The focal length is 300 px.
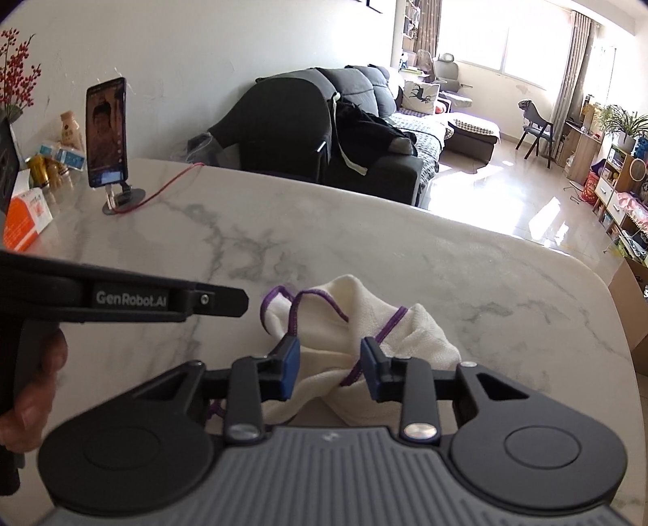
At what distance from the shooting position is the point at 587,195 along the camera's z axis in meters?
2.498

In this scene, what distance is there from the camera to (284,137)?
1.013m

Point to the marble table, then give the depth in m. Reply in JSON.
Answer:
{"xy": [446, 259], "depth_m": 0.331}

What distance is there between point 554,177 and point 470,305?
3.984m

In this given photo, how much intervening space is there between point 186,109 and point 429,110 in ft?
8.244

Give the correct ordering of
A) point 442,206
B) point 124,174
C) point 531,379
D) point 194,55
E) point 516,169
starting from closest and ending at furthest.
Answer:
point 531,379 < point 124,174 < point 194,55 < point 442,206 < point 516,169

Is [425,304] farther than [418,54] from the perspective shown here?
No

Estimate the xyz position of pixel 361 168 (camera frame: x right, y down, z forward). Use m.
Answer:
(0.102, -0.384, 1.079)

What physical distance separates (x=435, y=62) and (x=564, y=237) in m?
3.366

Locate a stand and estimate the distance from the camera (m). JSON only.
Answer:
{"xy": [127, 198], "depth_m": 0.405}

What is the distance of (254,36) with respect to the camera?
1.039m

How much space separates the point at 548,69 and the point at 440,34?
1.770m

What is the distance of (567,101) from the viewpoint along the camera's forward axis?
2932mm

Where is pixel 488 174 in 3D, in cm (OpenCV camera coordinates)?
(155.1, -96.7, 263.7)

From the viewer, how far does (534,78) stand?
10.153 ft

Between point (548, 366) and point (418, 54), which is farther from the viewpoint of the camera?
point (418, 54)

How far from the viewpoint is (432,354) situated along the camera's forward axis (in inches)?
6.41

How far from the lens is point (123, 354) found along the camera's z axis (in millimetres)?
212

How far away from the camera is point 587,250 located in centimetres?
179.8
